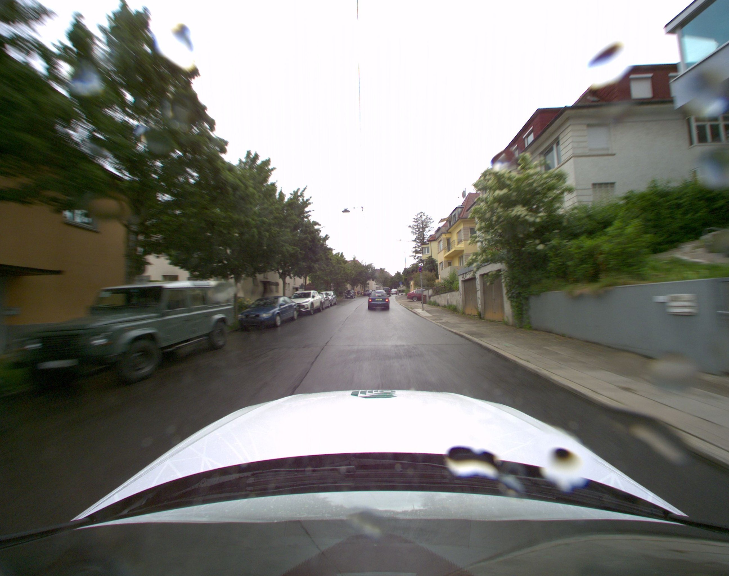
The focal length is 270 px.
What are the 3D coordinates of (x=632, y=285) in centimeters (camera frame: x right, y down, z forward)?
(546, -2, 567)

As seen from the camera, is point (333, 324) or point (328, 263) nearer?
point (333, 324)

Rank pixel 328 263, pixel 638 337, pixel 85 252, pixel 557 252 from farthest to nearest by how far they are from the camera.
pixel 328 263
pixel 85 252
pixel 557 252
pixel 638 337

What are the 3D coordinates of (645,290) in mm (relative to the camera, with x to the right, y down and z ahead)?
(5482, 83, 5423)

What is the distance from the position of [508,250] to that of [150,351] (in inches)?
426

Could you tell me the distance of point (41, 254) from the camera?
29.2 feet

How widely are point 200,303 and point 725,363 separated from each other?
10.8m

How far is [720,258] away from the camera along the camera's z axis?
7.01 meters

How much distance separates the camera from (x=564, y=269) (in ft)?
27.5

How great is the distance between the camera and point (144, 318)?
5562 mm

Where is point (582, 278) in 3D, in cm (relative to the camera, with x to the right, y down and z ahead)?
(582, -21, 745)

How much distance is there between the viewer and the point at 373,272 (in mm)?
71438

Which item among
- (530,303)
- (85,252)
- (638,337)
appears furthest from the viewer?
(85,252)

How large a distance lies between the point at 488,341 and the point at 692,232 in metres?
9.83

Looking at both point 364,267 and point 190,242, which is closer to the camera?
point 190,242

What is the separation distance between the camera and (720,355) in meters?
4.31

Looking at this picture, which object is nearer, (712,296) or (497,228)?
(712,296)

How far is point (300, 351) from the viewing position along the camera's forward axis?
678 cm

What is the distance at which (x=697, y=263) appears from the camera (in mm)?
7025

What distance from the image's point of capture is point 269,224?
14.1 m

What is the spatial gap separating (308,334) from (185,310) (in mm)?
3868

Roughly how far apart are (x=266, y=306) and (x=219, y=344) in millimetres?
5007

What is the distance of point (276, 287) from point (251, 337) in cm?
2061
